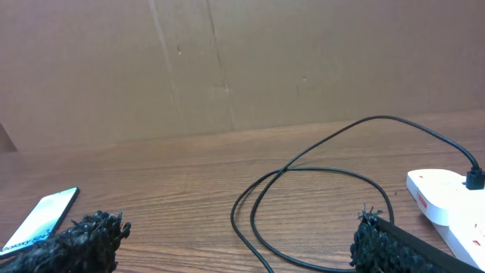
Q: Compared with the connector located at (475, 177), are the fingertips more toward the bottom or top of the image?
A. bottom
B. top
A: A
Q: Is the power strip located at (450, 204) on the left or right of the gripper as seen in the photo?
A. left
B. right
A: B
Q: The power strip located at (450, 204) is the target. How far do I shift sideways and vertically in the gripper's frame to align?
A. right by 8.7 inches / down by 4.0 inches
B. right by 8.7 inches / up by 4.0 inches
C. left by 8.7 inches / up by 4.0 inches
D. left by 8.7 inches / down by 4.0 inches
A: A
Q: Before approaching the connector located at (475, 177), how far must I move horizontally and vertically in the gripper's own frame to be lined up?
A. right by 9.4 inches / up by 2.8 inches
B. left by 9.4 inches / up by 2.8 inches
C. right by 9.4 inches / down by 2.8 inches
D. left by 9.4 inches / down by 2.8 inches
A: C
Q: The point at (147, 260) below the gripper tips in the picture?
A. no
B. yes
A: B
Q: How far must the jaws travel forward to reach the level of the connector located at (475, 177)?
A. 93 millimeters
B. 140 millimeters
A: B
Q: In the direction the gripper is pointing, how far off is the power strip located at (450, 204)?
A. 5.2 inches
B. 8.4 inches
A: A
